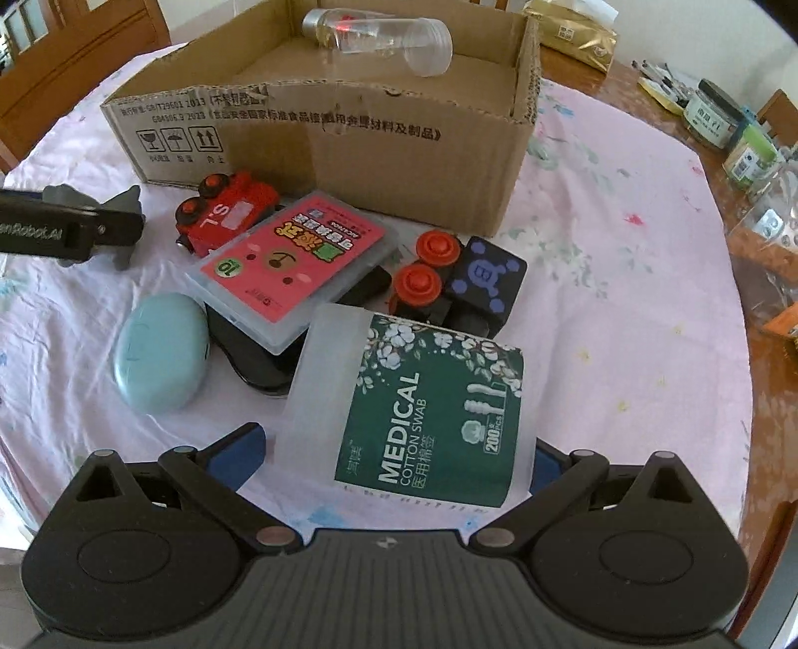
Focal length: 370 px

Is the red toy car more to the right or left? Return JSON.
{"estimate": "left"}

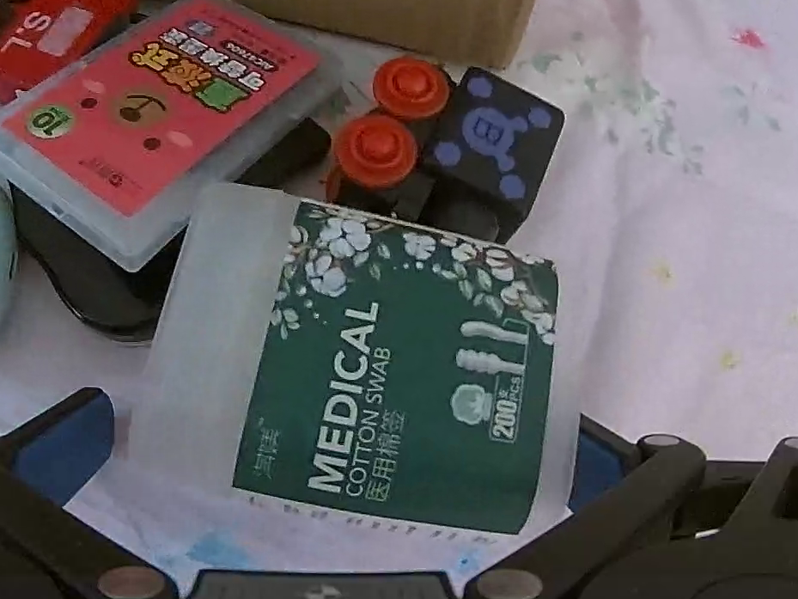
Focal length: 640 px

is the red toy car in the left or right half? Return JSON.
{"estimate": "left"}

